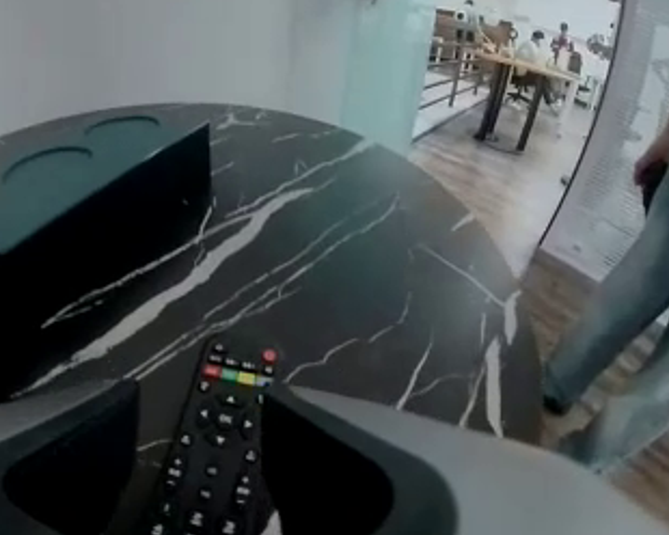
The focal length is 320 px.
How far is the black remote control at (x=206, y=499) from the container at (x=83, y=188) (inches)? Answer in JSON.
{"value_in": 7.9}
How much greater is the camera distance to the container at (x=83, y=188) than to the black remote control at (x=206, y=499) (inches)? Answer in JSON.
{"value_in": 1.9}
Note to self: check how much farther pixel (x=385, y=31) is from the camera than pixel (x=39, y=104). [inches] Answer in JSON.
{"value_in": 26.8}
